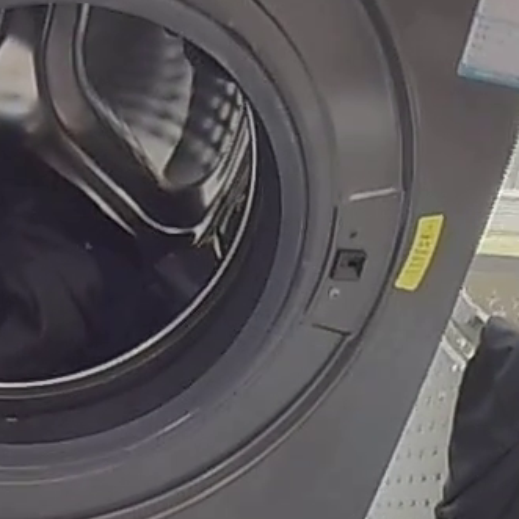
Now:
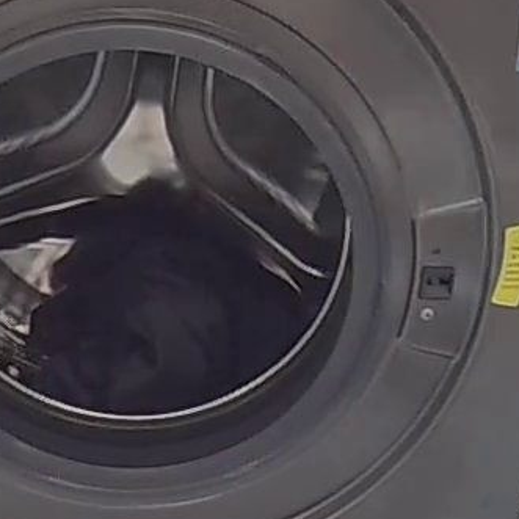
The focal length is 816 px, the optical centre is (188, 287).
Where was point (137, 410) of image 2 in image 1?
[15, 377]
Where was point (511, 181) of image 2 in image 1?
[430, 173]
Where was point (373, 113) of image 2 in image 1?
[319, 97]
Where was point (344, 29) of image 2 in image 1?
[309, 10]
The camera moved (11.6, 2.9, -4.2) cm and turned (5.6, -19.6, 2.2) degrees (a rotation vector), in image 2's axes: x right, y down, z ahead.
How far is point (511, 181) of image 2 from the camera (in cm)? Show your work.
Match in image 1: (430, 173)
Lens distortion: too large to triangulate
Estimated depth ≈ 46.5 cm
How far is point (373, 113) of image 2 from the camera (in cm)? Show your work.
Match in image 1: (319, 97)
Lens distortion: too large to triangulate
Estimated depth ≈ 45.8 cm
